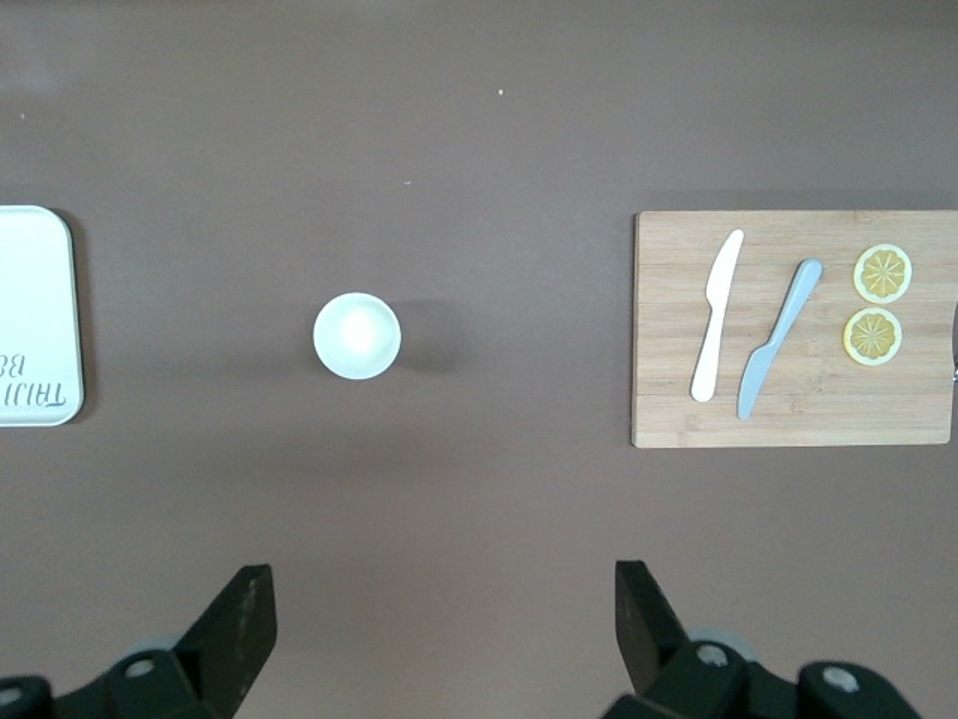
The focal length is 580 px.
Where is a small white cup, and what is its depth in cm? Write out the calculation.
Pixel: (357, 337)
Opposite edges: (326, 305), (389, 367)
Span in pixels = sqrt((389 - 326)^2 + (367 - 305)^2) = 88 px
Physical span: about 7.7 cm
Distance = focal length * physical span / span in pixels = 580 * 7.7 / 88 = 50.8 cm
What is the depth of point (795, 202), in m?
0.58
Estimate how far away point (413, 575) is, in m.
0.61
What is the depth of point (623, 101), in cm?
56.9
